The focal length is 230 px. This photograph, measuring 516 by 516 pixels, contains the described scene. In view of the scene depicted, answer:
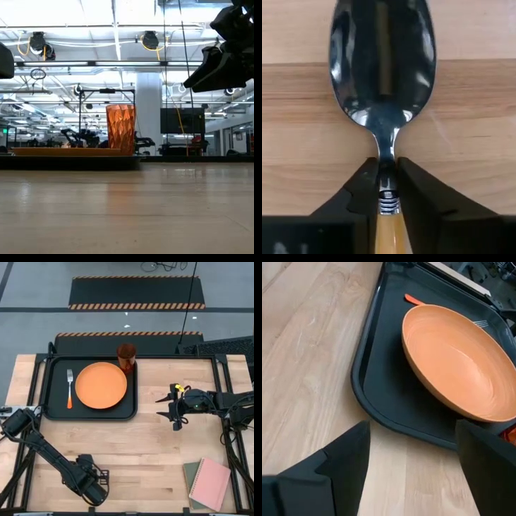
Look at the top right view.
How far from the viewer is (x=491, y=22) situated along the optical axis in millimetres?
100

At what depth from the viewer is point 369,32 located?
0.086 m

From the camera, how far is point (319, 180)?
0.372ft

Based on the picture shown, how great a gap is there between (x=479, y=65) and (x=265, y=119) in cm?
10.1

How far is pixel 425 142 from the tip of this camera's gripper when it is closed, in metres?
0.023

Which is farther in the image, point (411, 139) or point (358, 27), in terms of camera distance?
point (411, 139)

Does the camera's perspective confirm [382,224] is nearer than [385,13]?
No

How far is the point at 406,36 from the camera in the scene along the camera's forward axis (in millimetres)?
88

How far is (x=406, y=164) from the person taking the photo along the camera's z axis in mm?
93

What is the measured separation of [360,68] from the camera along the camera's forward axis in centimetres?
8.9

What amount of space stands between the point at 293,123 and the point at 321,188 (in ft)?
0.120

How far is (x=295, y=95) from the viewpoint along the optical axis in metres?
0.101

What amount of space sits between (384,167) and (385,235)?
0.131ft

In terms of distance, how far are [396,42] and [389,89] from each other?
0.058ft

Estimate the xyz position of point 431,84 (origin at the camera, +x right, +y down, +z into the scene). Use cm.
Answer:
(1.7, -1.7, 9.5)

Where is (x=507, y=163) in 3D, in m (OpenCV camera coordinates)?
(0.058, 0.018, 0.119)

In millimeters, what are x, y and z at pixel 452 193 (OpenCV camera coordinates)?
(19, 20, 69)

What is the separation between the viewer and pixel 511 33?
0.102 metres

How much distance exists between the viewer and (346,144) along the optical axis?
10.9 centimetres

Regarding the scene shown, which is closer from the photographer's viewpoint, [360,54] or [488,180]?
[360,54]

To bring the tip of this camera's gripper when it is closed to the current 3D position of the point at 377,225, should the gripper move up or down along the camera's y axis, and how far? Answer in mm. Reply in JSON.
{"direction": "down", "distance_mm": 29}

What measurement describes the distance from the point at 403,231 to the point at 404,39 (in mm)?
92

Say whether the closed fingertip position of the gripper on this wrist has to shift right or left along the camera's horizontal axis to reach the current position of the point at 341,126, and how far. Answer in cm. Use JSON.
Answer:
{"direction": "left", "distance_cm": 2.1}

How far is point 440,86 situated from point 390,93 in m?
0.026

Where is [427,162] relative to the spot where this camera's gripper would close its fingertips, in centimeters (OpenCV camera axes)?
(2.1, -0.3, 0.6)
